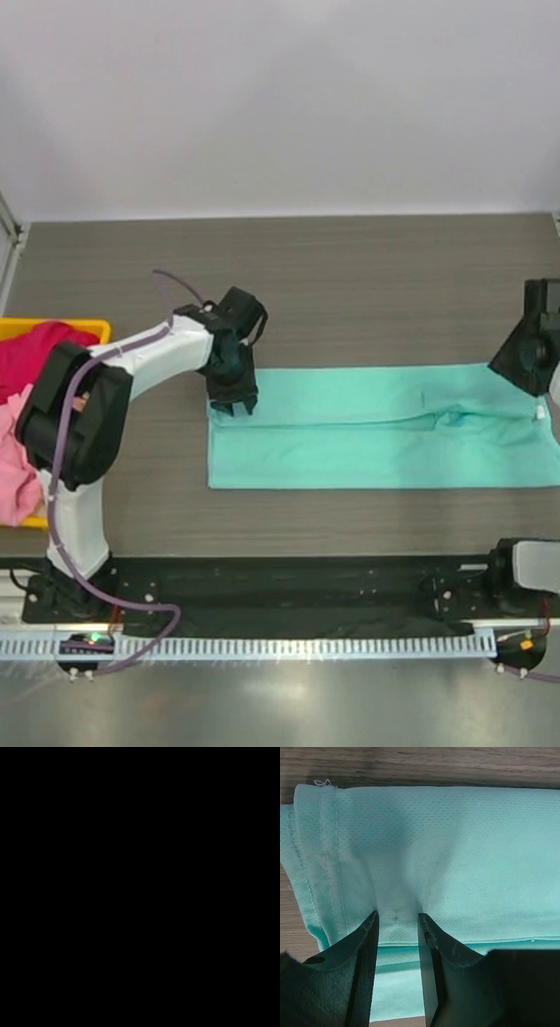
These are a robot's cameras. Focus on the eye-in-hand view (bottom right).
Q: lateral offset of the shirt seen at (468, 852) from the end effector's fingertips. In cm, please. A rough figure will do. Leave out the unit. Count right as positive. 4
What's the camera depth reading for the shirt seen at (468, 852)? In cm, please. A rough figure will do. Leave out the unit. 12
